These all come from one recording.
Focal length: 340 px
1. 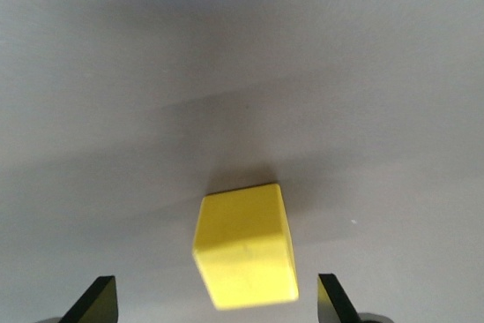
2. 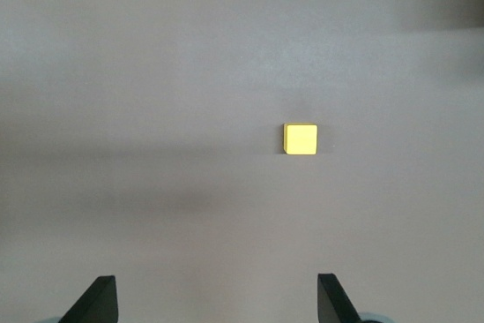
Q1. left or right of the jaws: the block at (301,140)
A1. Right

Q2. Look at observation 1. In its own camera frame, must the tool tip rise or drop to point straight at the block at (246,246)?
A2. Up

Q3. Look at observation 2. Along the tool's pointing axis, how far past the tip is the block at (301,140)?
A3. 0.42 m

